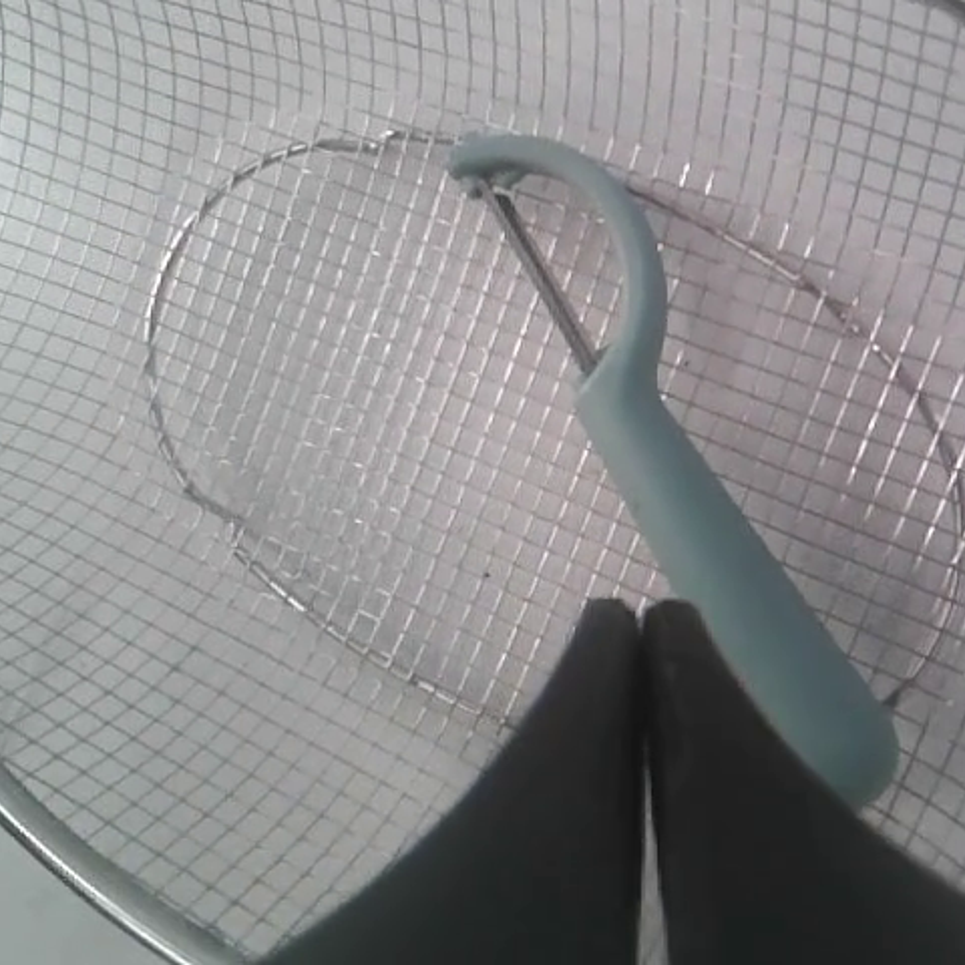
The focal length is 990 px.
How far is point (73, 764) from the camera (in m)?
0.259
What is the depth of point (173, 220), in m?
0.256
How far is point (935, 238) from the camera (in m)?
0.203
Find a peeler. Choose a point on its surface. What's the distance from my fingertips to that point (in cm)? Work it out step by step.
Where the fingertips would meet: pixel (635, 718), depth ≈ 12.0 cm
Peeler: pixel (686, 525), depth ≈ 19.0 cm
Ahead = object depth - fingertip depth = 19.0 - 12.0 = 7.0 cm
Right of the fingertips ≈ 1.1 cm
Down from the fingertips ≈ -1.7 cm
Straight-line distance = √(ahead² + right² + down²) = √(7.0² + 1.1² + (-1.7)²) = 7.3 cm
